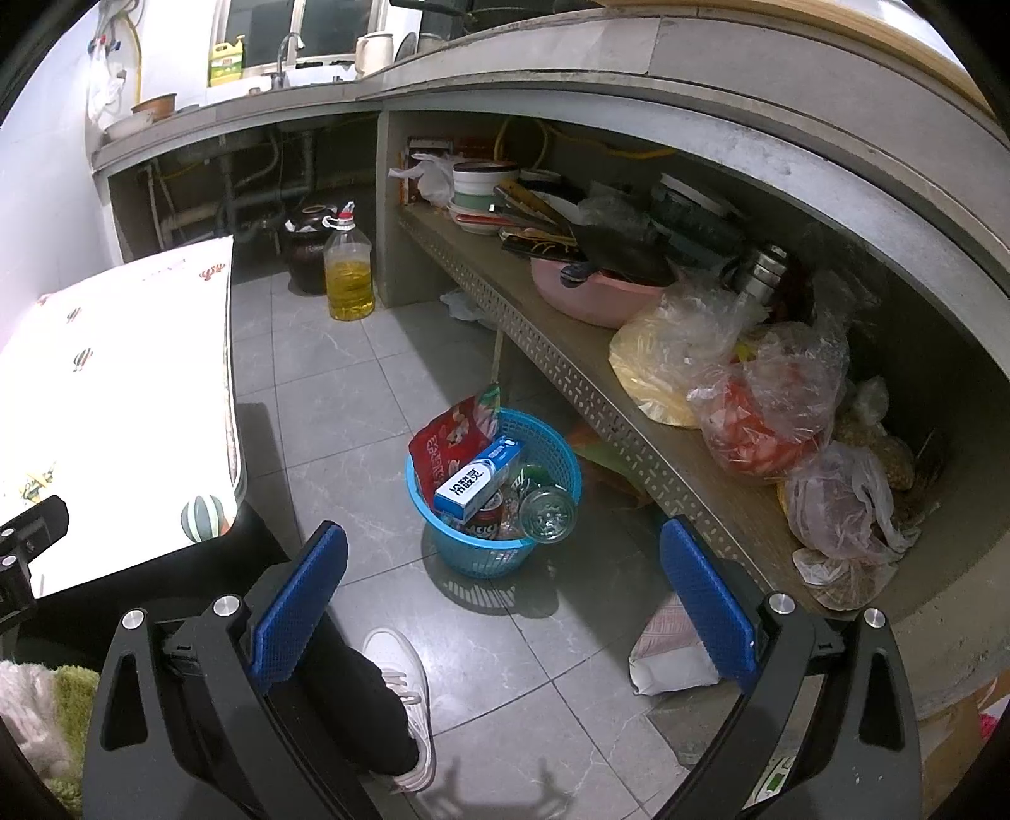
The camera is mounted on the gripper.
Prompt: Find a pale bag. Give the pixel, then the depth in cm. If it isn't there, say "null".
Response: (673,650), 46 cm

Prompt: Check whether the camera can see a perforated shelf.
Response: yes

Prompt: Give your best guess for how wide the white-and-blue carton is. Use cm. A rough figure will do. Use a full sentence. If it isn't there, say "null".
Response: From the image, the width of the white-and-blue carton is estimated at 6 cm.

